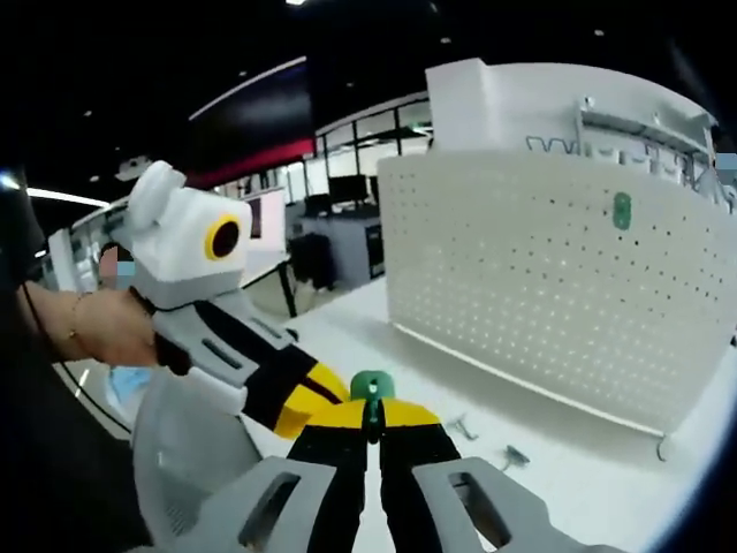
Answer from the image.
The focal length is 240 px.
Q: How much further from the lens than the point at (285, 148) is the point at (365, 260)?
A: Approximately 1.928 meters
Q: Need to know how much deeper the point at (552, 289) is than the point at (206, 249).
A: Approximately 0.167 meters
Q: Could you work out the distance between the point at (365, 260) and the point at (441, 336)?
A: Approximately 2.091 meters
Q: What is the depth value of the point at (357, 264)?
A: Approximately 2.602 meters
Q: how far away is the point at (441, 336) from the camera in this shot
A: Approximately 0.470 meters
